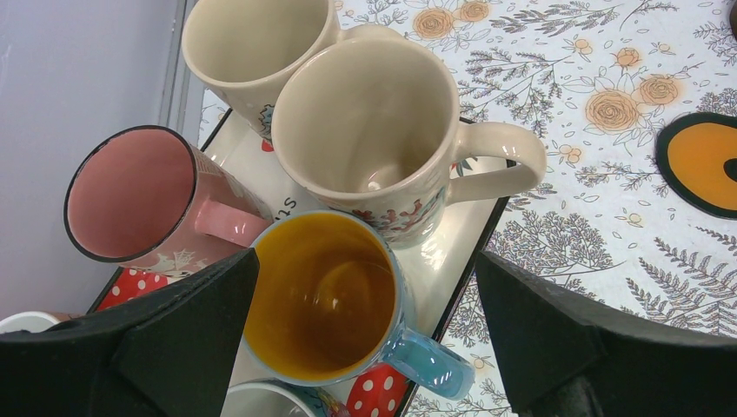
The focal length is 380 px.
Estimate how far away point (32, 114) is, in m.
0.30
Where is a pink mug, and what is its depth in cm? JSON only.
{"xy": [162, 215], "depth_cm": 26.3}
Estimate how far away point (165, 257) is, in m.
0.21
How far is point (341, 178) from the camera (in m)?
0.25
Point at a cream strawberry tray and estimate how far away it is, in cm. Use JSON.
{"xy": [436, 262], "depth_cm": 28.6}
